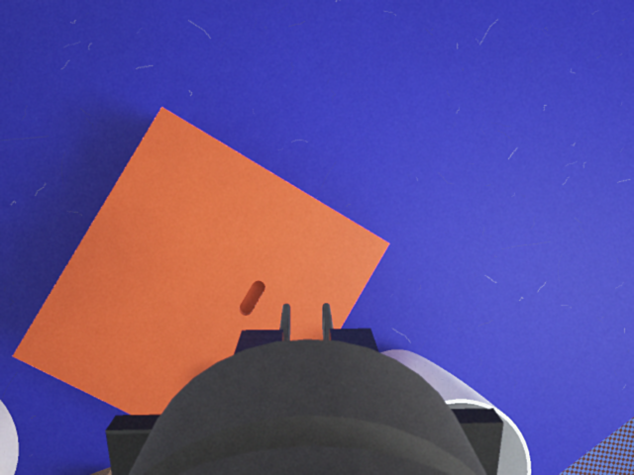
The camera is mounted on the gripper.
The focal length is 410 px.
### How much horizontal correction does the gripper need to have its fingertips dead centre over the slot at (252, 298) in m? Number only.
0.027

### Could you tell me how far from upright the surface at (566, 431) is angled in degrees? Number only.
90

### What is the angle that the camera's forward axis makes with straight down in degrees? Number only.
7

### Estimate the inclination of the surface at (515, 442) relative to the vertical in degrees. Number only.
0

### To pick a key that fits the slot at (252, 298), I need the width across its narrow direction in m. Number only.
0.009

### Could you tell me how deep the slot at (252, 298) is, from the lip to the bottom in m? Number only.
0.007

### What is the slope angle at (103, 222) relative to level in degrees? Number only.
0

